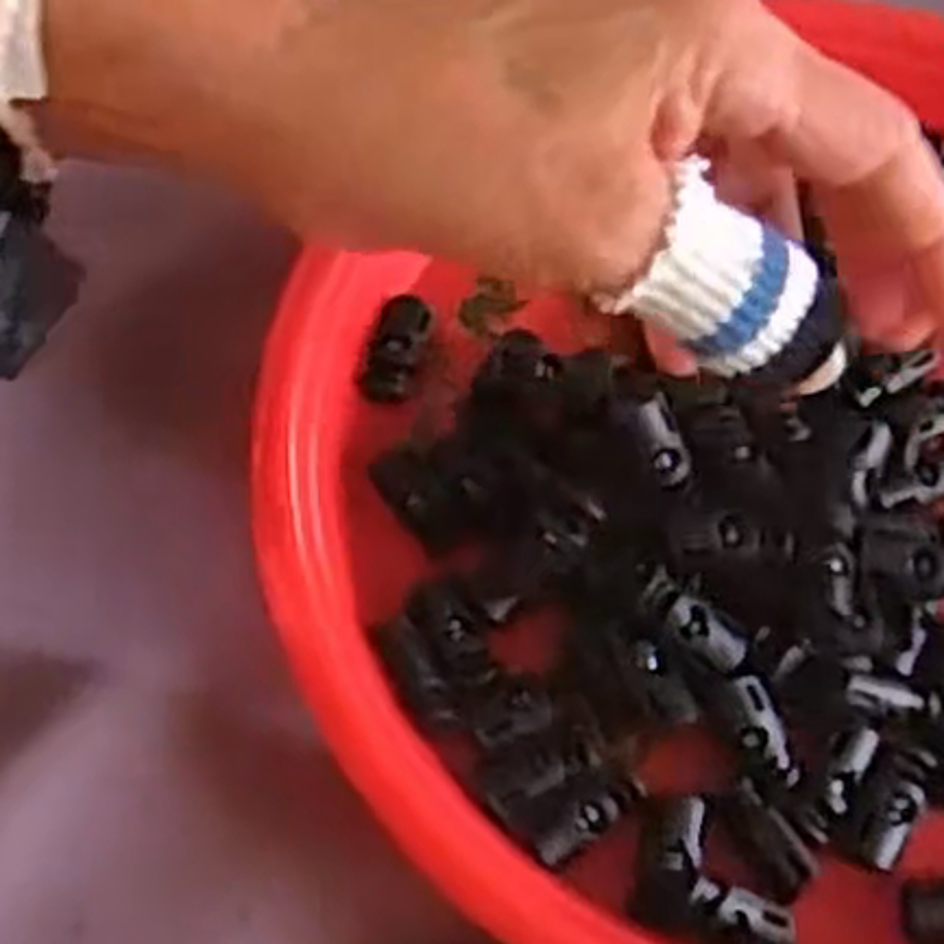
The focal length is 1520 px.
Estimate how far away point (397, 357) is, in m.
0.380
